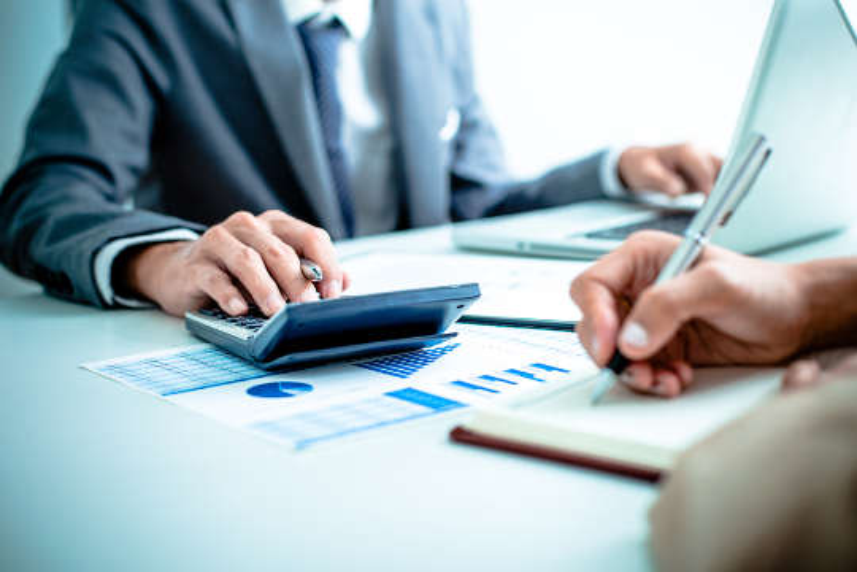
[request] Need depth of the silver pen near (695, 243) from the camera. Use metres.
[reply] 0.499 metres
[request] Longest visible extent of the silver pen near (695, 243) in metres?
[reply] 0.135 metres
[request] Need the closer of the printed chart document near (359, 382) and the notebook to the camera.
[reply] the notebook
[request] Measure the notebook near (619, 423) to the printed chart document near (359, 382), straight line. Use metres.
[reply] 0.150 metres
